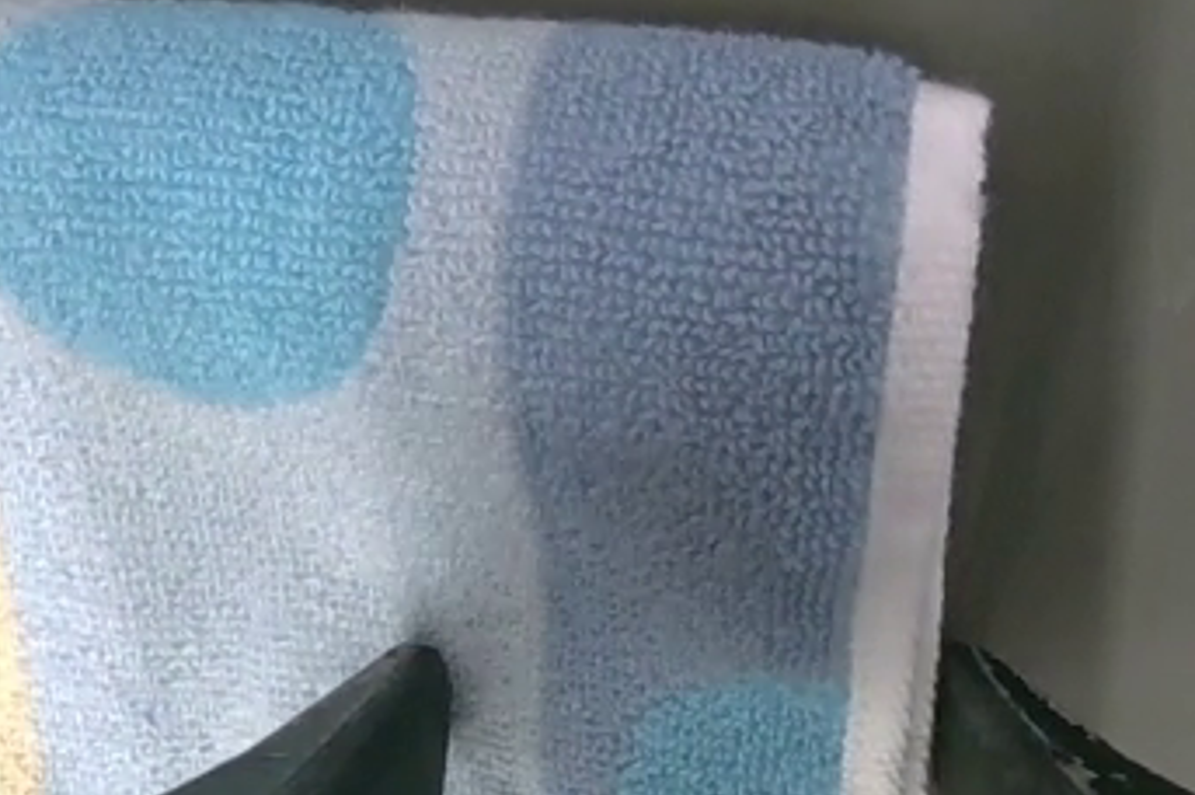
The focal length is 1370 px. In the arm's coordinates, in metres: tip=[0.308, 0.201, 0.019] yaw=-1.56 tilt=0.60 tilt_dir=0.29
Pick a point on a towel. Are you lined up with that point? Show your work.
Towel: pixel (106, 367)
Going straight down, the gripper lands at: (686, 671)
Gap right in the picture ≈ -0.053 m
Gap up in the picture ≈ 0.036 m
Picture right, in the arm's axes = (cos(yaw), sin(yaw)) = (cos(-1.56), sin(-1.56)) = (0.011, -1.000)
Picture up, in the arm's axes = (-sin(yaw), cos(yaw)) = (1.000, 0.011)
Move = gap right · picture right + gap up · picture up = -0.053 · (0.011, -1.000) + 0.036 · (1.000, 0.011) = (0.035, 0.053) m
Target = tip + move = (0.308, 0.201) + (0.035, 0.053) = (0.343, 0.254) m
Length of the move = √(0.035² + 0.053²) = 0.064 m
Lined up (within 0.02 m)? 0.064 ≥ 0.02, so no
